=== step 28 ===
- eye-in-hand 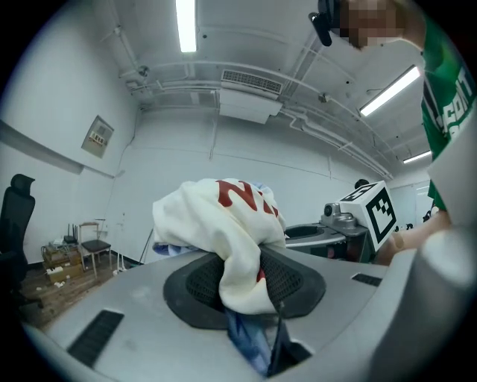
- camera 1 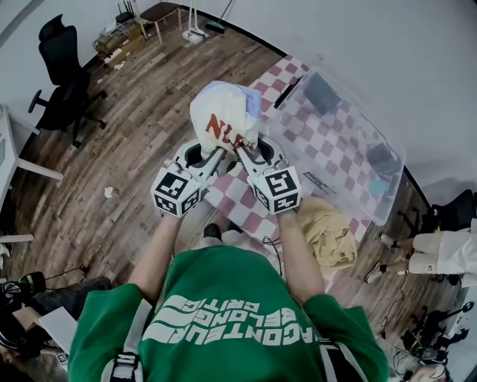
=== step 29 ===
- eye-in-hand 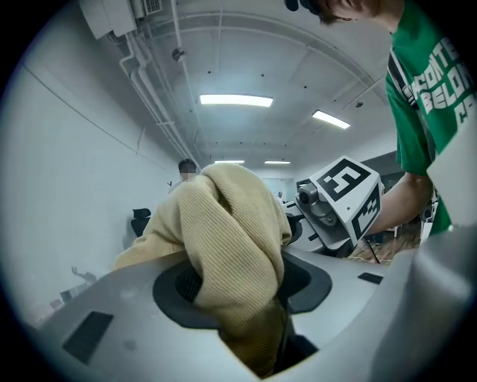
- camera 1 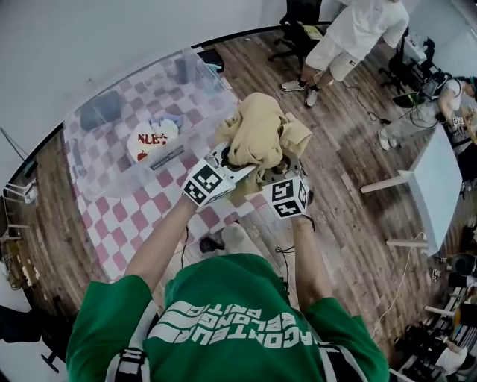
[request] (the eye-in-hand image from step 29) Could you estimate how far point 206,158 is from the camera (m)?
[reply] 5.34 m
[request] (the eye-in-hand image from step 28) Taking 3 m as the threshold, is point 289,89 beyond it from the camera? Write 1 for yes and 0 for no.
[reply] 0
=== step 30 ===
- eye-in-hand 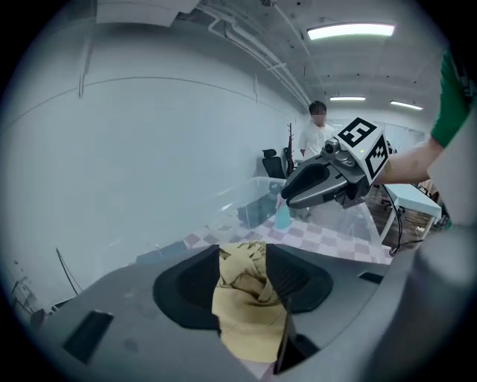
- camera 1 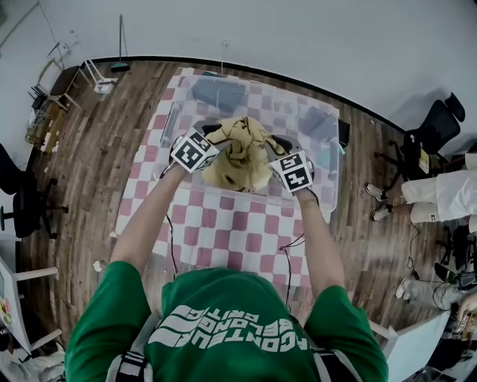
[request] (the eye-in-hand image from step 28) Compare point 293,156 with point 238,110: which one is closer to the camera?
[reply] point 238,110
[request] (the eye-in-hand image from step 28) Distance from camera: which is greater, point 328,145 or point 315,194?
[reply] point 328,145
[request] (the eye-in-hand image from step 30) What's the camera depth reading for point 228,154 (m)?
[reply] 1.73 m
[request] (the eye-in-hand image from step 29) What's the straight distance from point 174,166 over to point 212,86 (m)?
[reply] 2.56 m
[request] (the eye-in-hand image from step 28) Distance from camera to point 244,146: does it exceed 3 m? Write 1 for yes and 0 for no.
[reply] 0
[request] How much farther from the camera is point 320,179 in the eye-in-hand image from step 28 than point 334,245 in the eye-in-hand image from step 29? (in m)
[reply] 2.06 m
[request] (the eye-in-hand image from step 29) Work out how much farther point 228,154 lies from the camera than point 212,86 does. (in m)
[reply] 3.26 m
